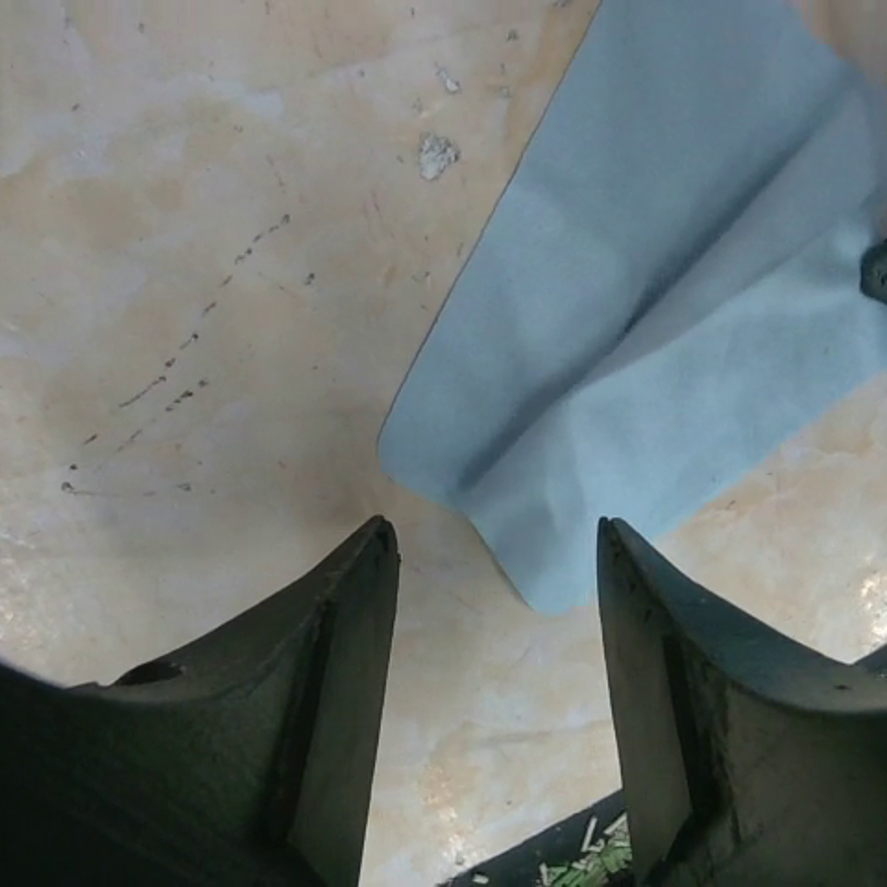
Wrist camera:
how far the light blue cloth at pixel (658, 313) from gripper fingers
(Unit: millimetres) 65 millimetres
